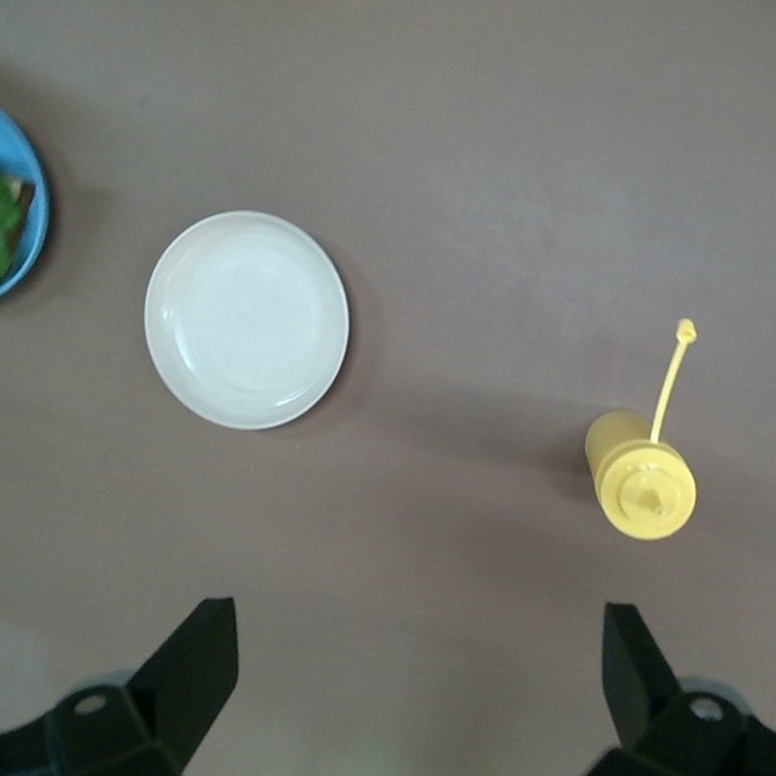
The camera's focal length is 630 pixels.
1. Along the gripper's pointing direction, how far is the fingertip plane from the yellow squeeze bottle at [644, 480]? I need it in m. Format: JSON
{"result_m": 0.232}
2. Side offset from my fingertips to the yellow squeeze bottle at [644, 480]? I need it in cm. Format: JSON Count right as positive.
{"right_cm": 12.6}
